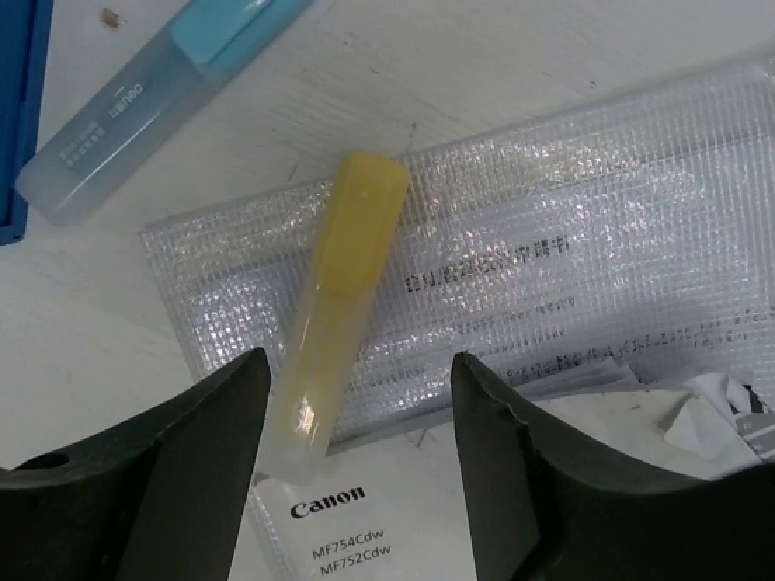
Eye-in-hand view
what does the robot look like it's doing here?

It looks like it's lining up to grasp the yellow highlighter.

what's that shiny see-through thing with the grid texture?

It's a clear plastic document sleeve or pouch.

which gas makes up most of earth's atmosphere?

Nitrogen

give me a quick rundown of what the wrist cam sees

Two black gripper fingers reach in from the bottom, on either side of a yellow highlighter. It lies across a clear grid-textured plastic sleeve and a white printed sheet marked Canon. A light blue highlighter and the edge of something blue are at the upper left on a white surface.

